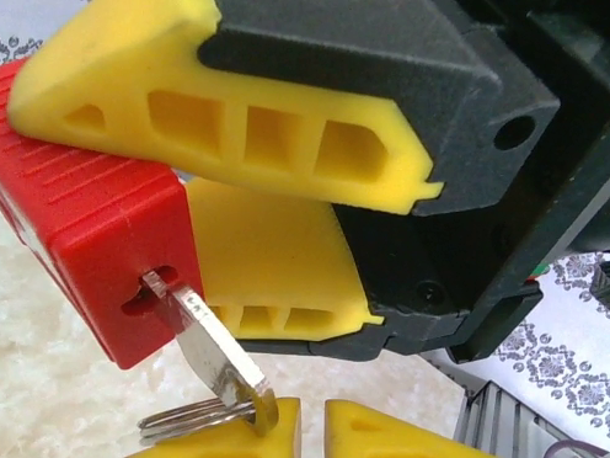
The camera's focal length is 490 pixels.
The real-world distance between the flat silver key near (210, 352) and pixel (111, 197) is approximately 26 millimetres.
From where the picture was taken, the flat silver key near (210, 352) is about 71 millimetres away.
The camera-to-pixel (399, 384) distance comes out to 569 millimetres.
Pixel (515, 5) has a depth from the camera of 81 millimetres.
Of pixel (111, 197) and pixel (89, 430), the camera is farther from pixel (89, 430).
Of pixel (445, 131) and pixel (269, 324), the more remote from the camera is pixel (269, 324).
